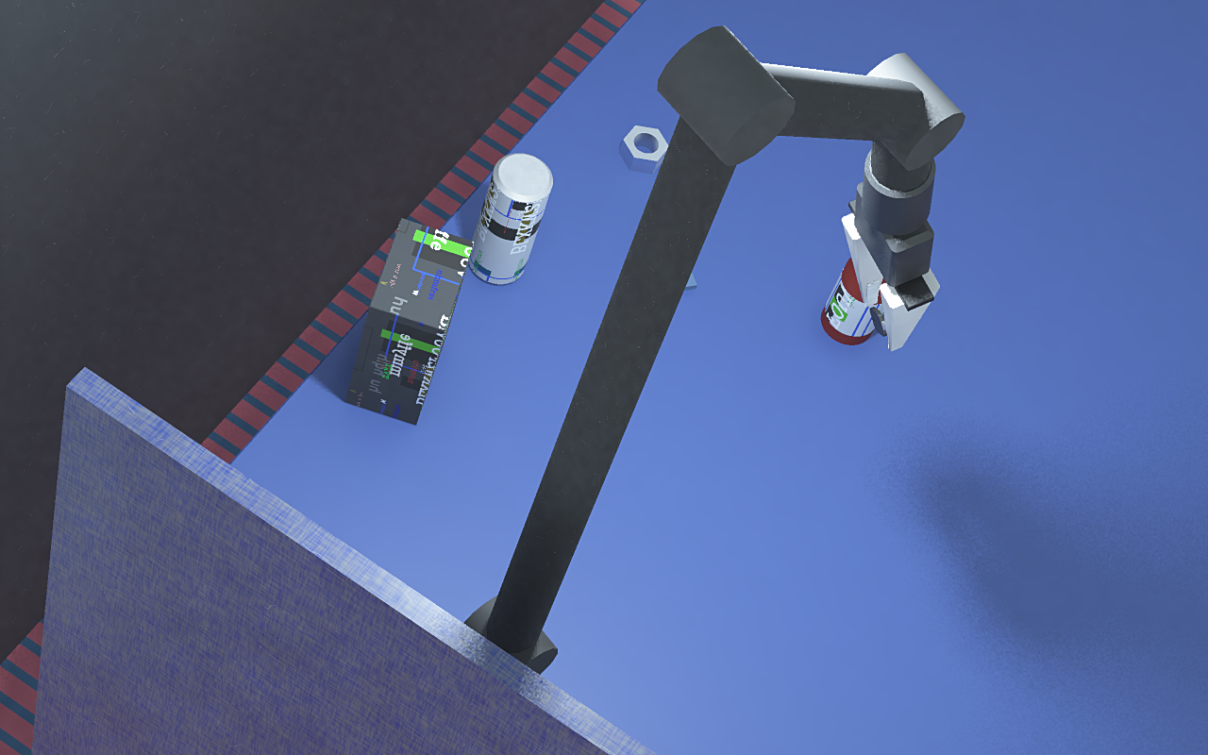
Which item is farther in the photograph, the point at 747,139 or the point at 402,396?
the point at 402,396

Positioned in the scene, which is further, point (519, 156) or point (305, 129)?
point (305, 129)

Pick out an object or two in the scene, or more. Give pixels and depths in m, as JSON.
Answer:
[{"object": "can", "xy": [510, 218], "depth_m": 2.340}, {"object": "key", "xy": [878, 321], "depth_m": 2.062}]

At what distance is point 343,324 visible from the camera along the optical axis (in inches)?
138.13

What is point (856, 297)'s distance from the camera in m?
2.418

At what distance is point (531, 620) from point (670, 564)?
0.348 metres

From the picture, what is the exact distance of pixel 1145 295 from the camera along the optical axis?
2.585 m

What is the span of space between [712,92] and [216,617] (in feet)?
2.134

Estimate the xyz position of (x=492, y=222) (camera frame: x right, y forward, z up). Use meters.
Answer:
(-0.098, 2.356, 0.136)

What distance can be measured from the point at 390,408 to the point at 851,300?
1.420 ft

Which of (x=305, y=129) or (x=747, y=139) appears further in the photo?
(x=305, y=129)

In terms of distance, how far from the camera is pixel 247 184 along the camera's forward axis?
2.918m

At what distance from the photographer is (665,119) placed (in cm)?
257.4

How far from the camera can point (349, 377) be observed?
2.339m

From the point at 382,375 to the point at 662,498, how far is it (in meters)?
0.269

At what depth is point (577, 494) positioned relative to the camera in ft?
5.981

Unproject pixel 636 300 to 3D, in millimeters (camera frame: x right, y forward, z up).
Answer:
(20, 1634, 47)

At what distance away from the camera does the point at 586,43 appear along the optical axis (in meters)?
3.858
